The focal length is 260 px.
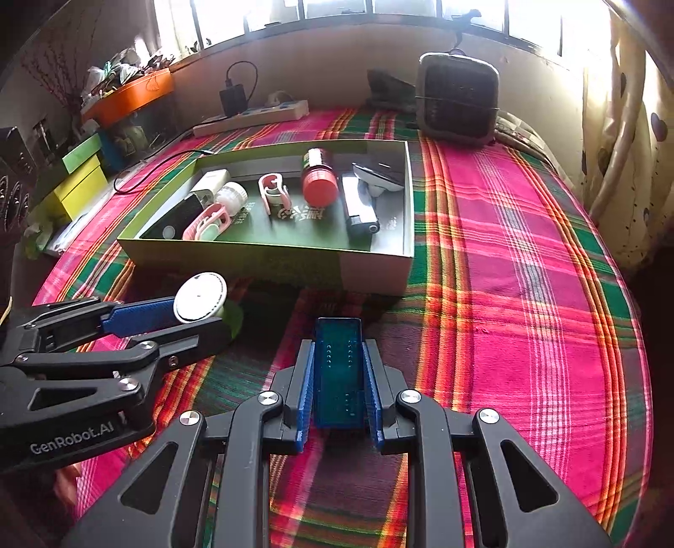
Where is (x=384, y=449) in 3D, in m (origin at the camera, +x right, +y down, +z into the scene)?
(0.015, 0.050, 0.065)

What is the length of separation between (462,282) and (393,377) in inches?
3.69

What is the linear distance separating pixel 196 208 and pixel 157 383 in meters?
0.182

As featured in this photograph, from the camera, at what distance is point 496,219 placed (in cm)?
19.0

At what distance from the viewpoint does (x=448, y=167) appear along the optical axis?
9.89 inches

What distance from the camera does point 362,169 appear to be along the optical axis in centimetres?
19.1

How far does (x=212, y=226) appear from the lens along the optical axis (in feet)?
0.618

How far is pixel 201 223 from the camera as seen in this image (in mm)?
195

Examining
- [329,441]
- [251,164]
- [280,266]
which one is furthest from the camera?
[251,164]

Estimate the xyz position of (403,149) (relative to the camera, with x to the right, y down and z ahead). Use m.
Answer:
(0.062, -0.122, 0.209)

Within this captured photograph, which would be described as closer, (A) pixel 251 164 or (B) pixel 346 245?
(B) pixel 346 245

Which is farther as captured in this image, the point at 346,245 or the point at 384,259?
the point at 346,245

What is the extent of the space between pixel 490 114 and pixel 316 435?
0.391 m

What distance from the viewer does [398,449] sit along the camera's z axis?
0.065 meters

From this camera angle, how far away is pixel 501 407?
101 millimetres

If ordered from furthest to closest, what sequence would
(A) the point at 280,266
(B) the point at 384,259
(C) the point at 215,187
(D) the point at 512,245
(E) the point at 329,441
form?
(C) the point at 215,187 → (D) the point at 512,245 → (A) the point at 280,266 → (B) the point at 384,259 → (E) the point at 329,441

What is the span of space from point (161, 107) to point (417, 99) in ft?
2.076

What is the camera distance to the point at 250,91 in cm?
46.0

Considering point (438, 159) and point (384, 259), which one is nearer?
point (384, 259)

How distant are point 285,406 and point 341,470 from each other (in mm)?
52

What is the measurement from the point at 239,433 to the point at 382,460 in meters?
0.071

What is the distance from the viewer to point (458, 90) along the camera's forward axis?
0.786 ft

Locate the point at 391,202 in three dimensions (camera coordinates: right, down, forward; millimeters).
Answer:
(46, -65, 203)
